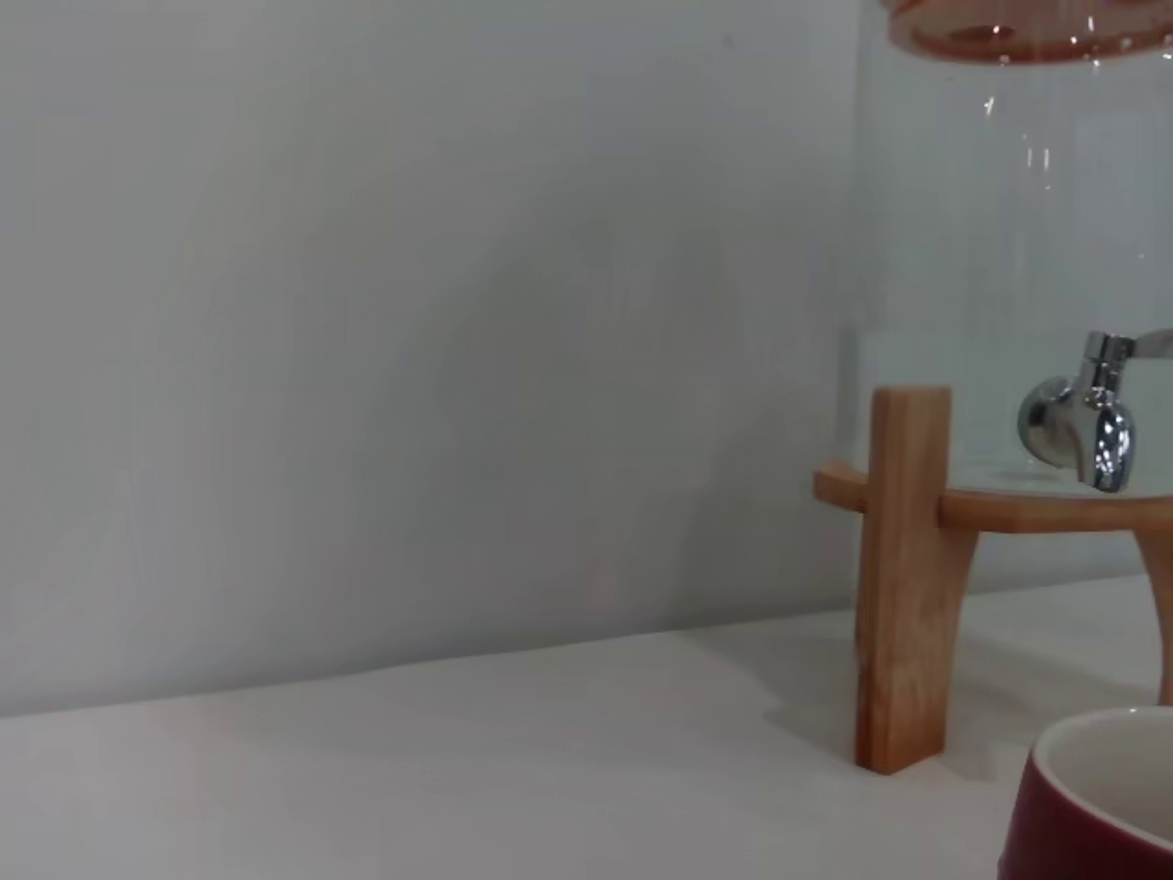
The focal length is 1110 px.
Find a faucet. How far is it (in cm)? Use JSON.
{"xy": [1076, 422], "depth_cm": 36.5}
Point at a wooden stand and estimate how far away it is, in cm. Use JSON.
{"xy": [922, 527], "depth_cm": 39.9}
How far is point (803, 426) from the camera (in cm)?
60.9
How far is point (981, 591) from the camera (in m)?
0.69
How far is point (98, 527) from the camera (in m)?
0.46
